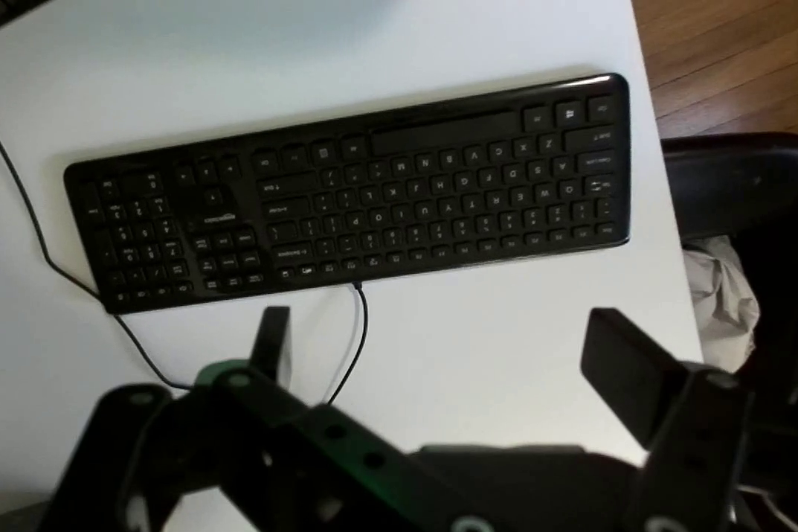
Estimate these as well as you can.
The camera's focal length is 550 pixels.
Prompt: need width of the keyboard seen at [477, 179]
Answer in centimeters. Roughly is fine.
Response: 13

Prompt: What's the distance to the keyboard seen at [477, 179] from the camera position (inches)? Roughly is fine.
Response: 17

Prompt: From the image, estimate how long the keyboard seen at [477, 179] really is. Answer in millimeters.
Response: 448

